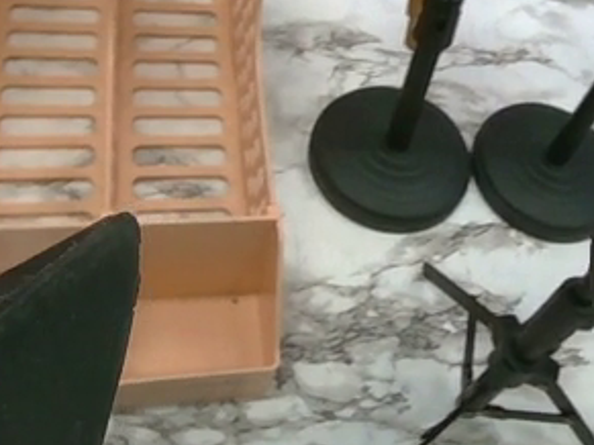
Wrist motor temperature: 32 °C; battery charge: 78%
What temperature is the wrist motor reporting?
The wrist motor is reporting 32 °C.

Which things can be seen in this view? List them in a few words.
Slotted plastic container, two round-based stands, black legged stand, dark gripper finger

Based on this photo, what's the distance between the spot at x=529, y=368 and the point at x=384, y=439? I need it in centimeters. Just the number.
10.6

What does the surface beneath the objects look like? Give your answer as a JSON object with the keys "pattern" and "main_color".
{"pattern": "marbled", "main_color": "white"}

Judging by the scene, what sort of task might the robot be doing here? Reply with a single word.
Organizing

